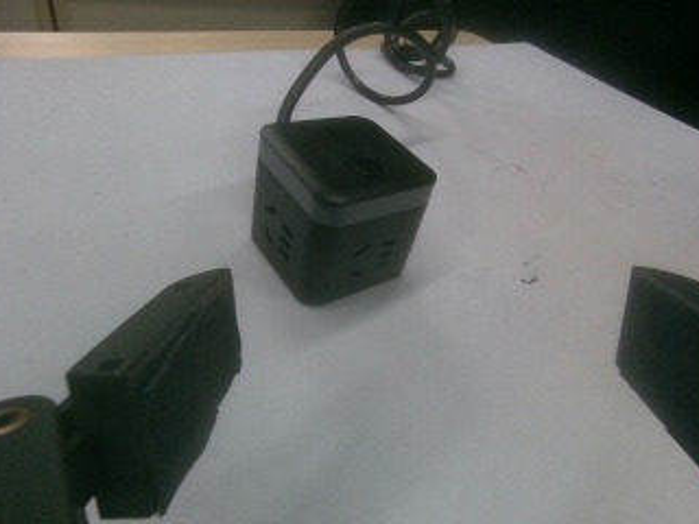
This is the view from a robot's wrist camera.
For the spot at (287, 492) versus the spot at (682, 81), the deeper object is the spot at (682, 81).
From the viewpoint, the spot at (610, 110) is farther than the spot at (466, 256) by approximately 10 inches.
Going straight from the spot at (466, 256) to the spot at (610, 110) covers 14 inches.
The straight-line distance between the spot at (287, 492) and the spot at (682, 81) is 31 inches.
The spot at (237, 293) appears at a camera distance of 8 inches.
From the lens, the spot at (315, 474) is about 6 inches away.
